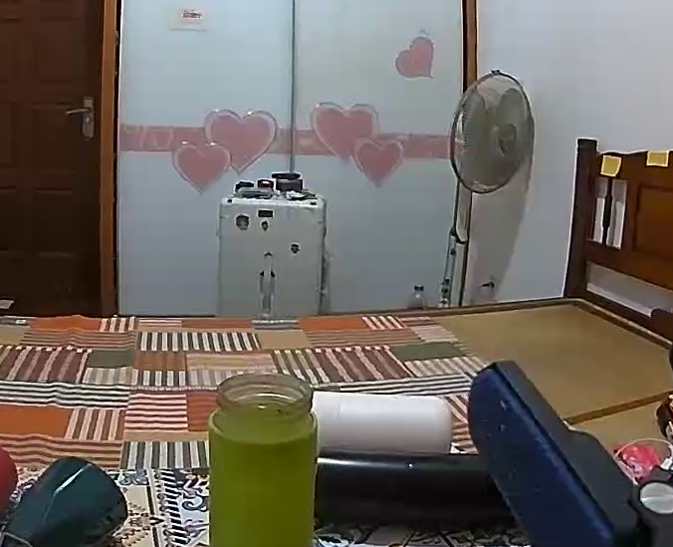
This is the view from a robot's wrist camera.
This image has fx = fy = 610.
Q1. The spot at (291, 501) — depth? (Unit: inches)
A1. Maybe 13.0 in.

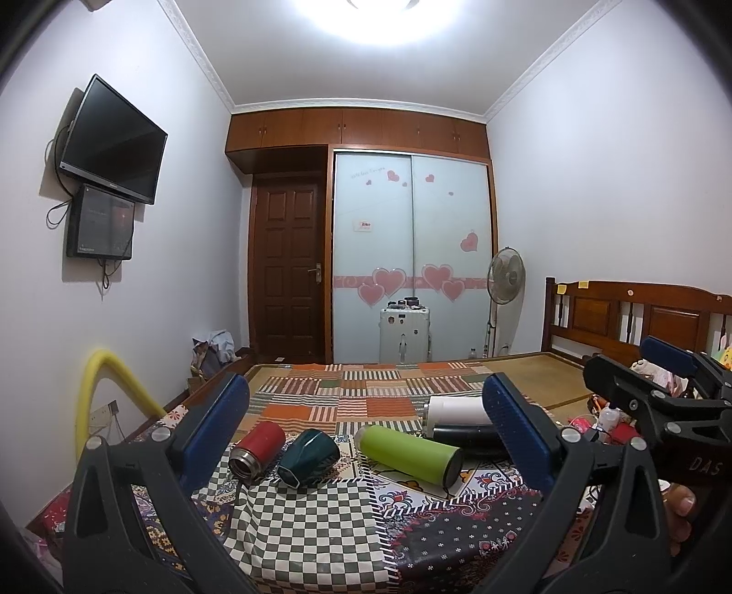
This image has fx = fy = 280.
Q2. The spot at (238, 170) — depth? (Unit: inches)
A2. Maybe 102.0 in.

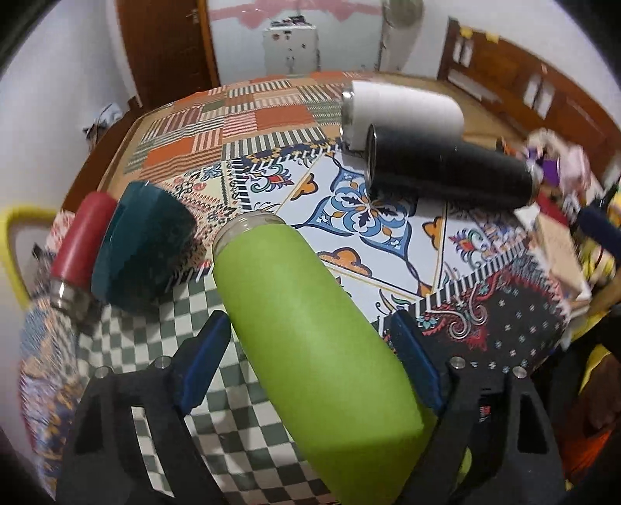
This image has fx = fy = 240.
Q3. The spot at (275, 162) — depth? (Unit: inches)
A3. Maybe 10.1 in.

